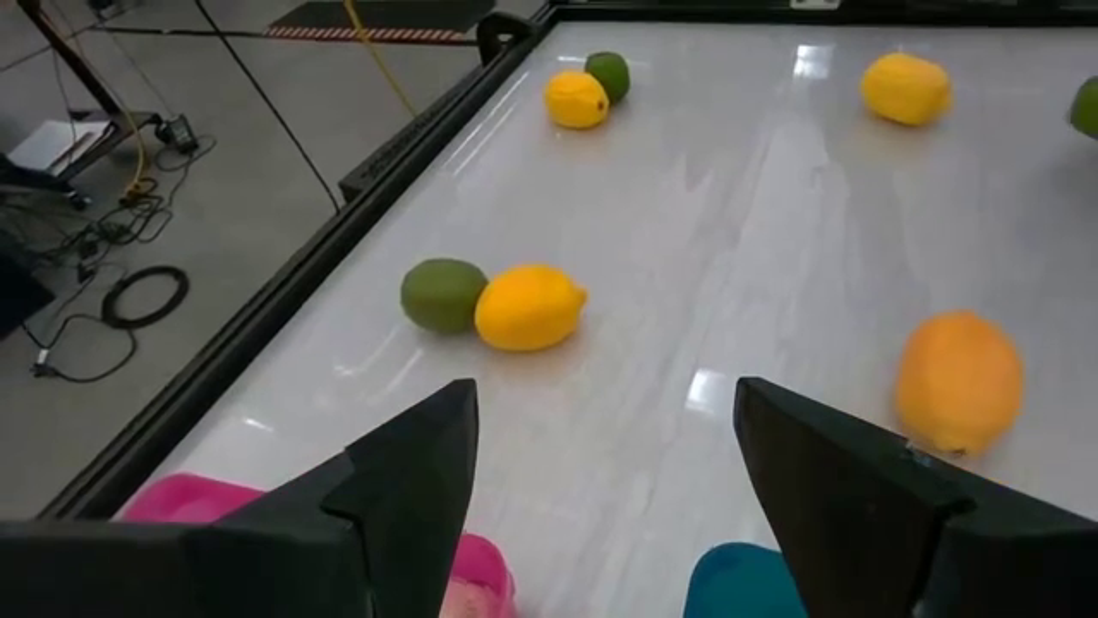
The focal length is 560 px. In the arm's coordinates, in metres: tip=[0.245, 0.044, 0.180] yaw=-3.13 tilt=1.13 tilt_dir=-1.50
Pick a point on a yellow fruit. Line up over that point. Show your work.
Yellow fruit: pixel (532, 301)
Going straight down, the gripper lands: below the picture
Error right in the picture ≈ -0.041 m
Error up in the picture ≈ 0.183 m
Picture right, in the arm's axes = (cos(yaw), sin(yaw)) = (cos(-3.13), sin(-3.13)) = (-1.000, -0.012)
Picture up, in the arm's axes = (-sin(yaw), cos(yaw)) = (0.012, -1.000)
Move = error right × picture right + error up × picture up = -0.041 × (-1.000, -0.012) + 0.183 × (0.012, -1.000) = (0.043, -0.183) m
New position = tip + move = (0.245, 0.044) + (0.043, -0.183) = (0.288, -0.139) m
Length of the move = √(0.043² + (-0.183)²) = 0.188 m
Lined up already (within 0.02 m)? 0.188 ≥ 0.02, so no
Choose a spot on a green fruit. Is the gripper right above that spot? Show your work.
Green fruit: pixel (443, 284)
Going straight down, the gripper lands: below the picture
Error right in the picture ≈ -0.100 m
Error up in the picture ≈ 0.204 m
Picture right, in the arm's axes = (cos(yaw), sin(yaw)) = (cos(-3.13), sin(-3.13)) = (-1.000, -0.012)
Picture up, in the arm's axes = (-sin(yaw), cos(yaw)) = (0.012, -1.000)
Move = error right × picture right + error up × picture up = -0.100 × (-1.000, -0.012) + 0.204 × (0.012, -1.000) = (0.102, -0.203) m
New position = tip + move = (0.245, 0.044) + (0.102, -0.203) = (0.347, -0.159) m
Length of the move = √(0.102² + (-0.203)²) = 0.227 m
Lined up (within 0.02 m)? 0.227 ≥ 0.02, so no
